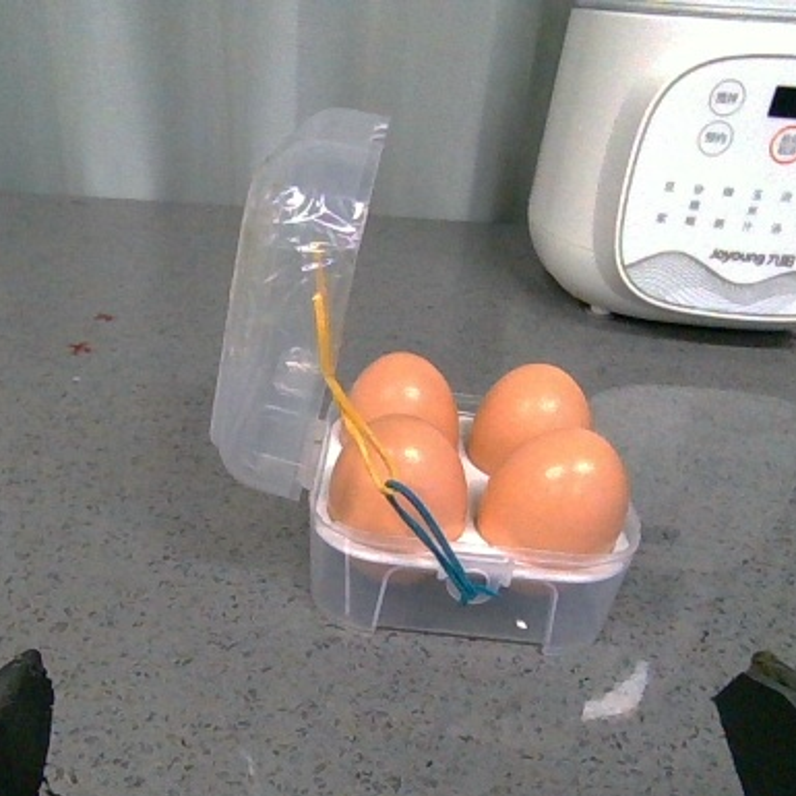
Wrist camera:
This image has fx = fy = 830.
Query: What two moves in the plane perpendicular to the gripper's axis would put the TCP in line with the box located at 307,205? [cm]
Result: Needs 1 centimeter to the left and 3 centimeters up to point at the box located at 307,205.
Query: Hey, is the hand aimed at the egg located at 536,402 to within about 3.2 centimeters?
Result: No
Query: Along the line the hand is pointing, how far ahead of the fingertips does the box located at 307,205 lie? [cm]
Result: Around 12 centimeters forward.
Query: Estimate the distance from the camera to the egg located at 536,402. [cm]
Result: Somewhere near 27 centimeters.
